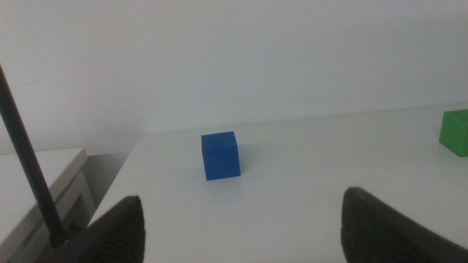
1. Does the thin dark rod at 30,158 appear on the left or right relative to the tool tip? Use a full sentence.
To center on the thin dark rod at 30,158, the arm must translate left.
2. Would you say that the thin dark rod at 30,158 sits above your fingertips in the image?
Yes.
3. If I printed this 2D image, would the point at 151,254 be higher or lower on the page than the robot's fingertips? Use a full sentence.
The point at 151,254 is lower in the 2D image.
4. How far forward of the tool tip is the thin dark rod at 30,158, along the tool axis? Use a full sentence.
Measured along the approach axis, the fingertips are short of the thin dark rod at 30,158 by 0.287 meters.
